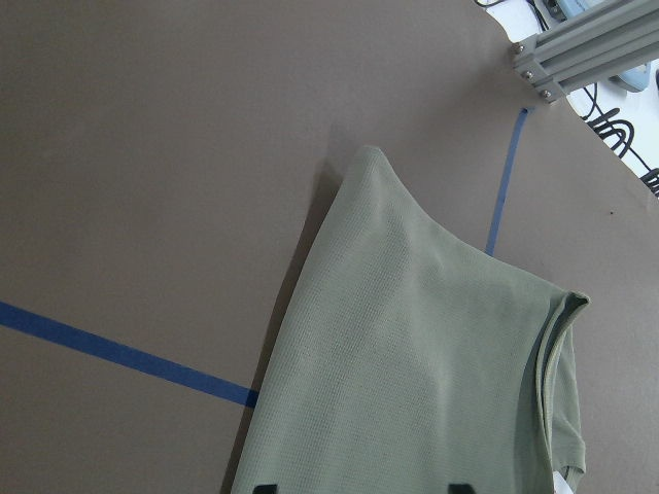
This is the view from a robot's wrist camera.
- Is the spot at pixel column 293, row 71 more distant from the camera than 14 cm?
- yep
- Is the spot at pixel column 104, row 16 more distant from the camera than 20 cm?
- yep
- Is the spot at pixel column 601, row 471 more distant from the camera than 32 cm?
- yep
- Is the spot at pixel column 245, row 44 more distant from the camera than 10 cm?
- yep
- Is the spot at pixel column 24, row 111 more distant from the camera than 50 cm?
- nope
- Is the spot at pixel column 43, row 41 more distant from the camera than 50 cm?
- nope
